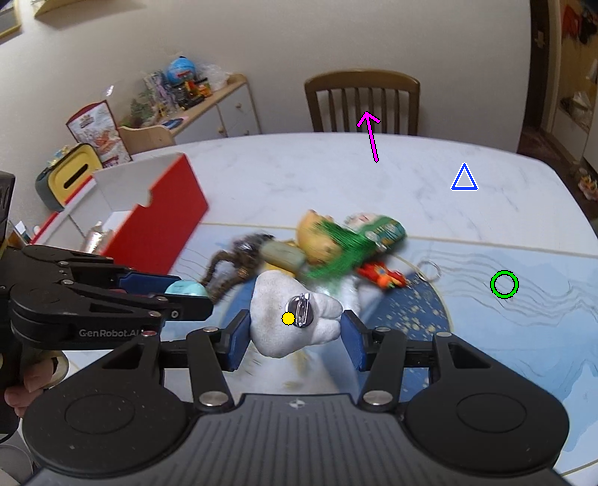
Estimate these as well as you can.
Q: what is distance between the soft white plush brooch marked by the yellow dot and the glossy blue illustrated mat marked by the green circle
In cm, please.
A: Just about 27.6 cm.
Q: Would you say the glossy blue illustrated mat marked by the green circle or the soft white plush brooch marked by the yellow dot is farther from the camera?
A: The glossy blue illustrated mat is further.
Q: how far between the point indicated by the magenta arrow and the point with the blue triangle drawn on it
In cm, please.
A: I get 76.1 cm.
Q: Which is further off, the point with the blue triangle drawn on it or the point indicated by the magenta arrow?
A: The farther one is the point indicated by the magenta arrow.
